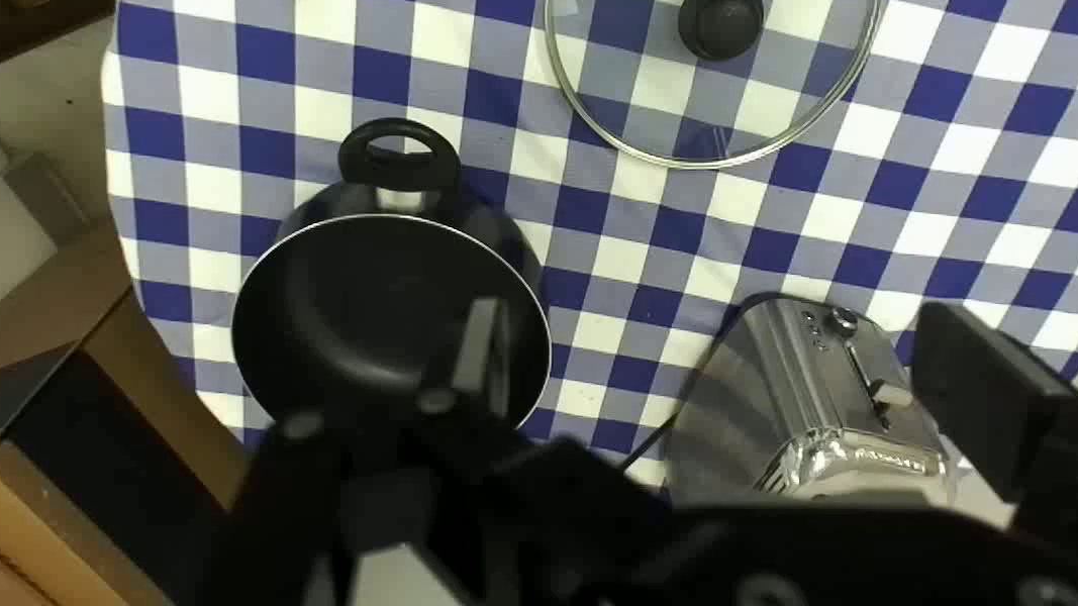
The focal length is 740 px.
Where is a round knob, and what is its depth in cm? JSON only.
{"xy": [721, 11], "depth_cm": 51.6}
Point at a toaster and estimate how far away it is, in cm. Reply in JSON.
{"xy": [802, 425], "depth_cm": 56.0}
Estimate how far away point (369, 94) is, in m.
0.592
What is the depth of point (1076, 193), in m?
0.638
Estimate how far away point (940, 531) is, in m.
0.092
